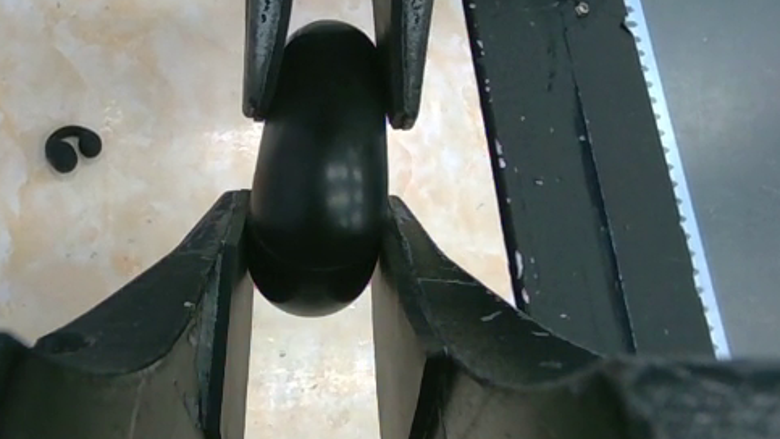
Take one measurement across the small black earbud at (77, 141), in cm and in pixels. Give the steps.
True size ≈ 2.6 cm
Opposite edges: (47, 160), (94, 132)
Size in the image = √((94 - 47)² + (160 - 132)²) = 55 px
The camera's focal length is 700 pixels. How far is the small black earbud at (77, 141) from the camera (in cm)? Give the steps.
Depth = focal length × true size / size in the image = 700 × 2.6 / 55 = 33.1 cm
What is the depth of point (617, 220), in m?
0.41
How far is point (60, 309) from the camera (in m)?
0.33
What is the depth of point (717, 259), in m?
0.42
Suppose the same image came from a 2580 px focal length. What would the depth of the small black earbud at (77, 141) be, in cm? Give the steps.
Depth = focal length × true size / size in the image = 2580 × 2.6 / 55 = 122.0 cm
